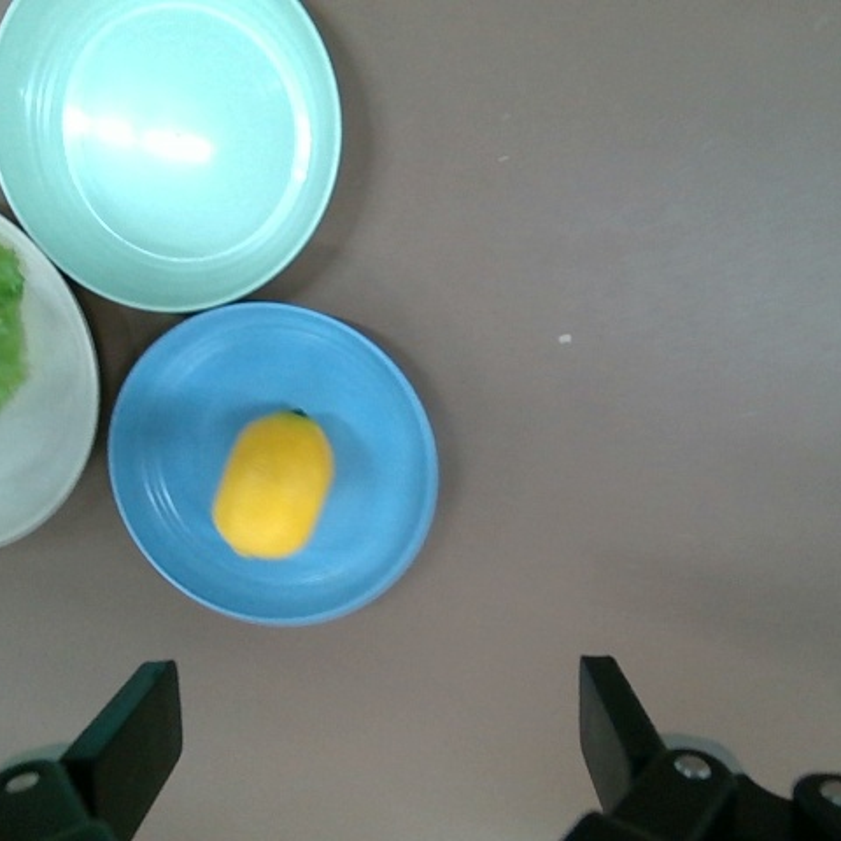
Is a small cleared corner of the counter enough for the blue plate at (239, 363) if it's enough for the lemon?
No
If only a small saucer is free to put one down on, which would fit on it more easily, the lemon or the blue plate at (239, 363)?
The lemon
